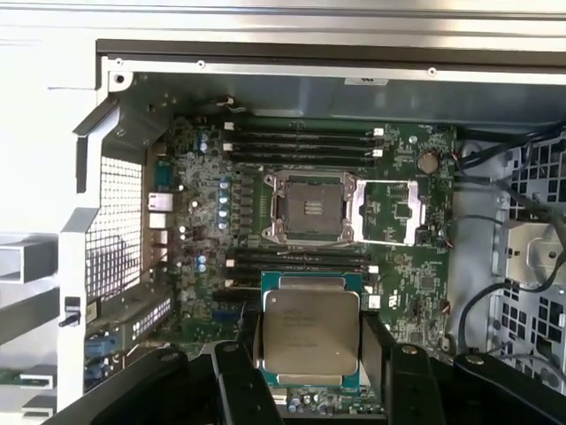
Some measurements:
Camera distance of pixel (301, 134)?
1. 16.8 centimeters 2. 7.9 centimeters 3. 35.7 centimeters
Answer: 3.
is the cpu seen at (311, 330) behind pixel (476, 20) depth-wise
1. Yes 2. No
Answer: 2.
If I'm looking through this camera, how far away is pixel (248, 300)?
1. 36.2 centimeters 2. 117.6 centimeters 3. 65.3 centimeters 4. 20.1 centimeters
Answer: 1.
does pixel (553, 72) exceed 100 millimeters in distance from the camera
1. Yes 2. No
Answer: 1.
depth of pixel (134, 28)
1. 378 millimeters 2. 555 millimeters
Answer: 1.
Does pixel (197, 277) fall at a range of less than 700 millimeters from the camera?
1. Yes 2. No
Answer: 1.
